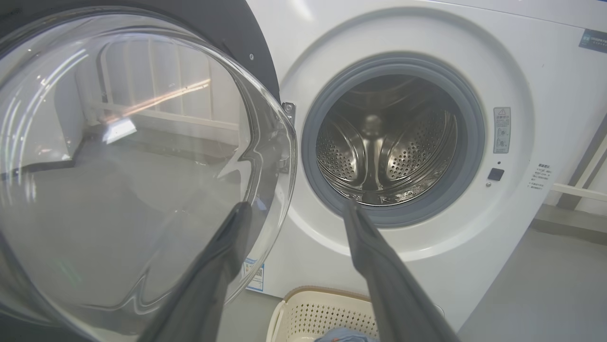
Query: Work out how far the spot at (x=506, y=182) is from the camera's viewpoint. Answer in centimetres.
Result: Somewhere near 40.8 centimeters.
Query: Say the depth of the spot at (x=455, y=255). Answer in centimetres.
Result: About 46.2 centimeters from the camera.
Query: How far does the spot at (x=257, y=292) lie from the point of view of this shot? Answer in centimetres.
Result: 62.8 centimeters, roughly.
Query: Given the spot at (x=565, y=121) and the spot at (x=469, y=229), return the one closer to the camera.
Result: The spot at (x=565, y=121), I think.
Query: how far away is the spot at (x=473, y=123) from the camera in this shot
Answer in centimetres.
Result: Its depth is about 38.3 centimeters.
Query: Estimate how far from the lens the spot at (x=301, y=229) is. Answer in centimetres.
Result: I'd estimate 50.4 centimeters.
